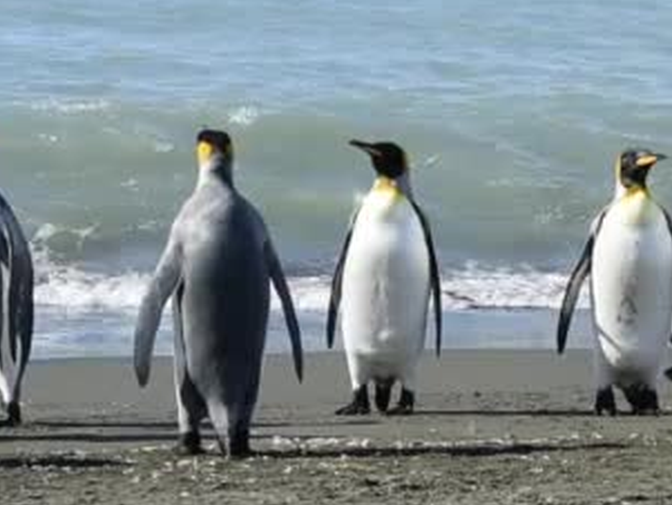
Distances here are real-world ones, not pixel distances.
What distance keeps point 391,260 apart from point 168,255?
3.27 meters

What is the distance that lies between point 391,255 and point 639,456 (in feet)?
11.7

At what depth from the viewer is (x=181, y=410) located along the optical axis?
13.8 m

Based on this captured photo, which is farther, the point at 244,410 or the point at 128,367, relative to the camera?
the point at 128,367

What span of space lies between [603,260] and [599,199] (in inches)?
491

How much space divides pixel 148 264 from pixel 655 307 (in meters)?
7.98

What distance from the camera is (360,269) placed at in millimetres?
17115

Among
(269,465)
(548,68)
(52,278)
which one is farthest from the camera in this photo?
(548,68)

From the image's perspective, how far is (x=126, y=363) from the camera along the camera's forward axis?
18870mm

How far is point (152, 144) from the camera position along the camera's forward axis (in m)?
33.4

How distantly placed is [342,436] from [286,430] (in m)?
0.34

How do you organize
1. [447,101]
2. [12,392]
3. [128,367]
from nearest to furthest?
[12,392] < [128,367] < [447,101]

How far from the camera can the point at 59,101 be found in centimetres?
3765

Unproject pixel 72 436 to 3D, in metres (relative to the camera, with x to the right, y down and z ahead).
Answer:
(-0.85, 0.60, 14.94)

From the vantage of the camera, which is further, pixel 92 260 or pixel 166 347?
pixel 92 260

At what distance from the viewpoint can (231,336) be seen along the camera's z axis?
13770 millimetres

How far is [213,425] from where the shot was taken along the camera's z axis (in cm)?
1471

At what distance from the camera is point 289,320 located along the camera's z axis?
14.3 meters

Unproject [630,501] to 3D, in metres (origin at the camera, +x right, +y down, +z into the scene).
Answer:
(0.77, 0.65, 12.07)

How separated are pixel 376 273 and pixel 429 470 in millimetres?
4001

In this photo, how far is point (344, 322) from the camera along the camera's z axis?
1721 centimetres

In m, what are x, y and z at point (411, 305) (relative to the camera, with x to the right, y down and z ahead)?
(0.28, 0.19, 17.06)

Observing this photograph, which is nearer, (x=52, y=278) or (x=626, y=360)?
(x=626, y=360)
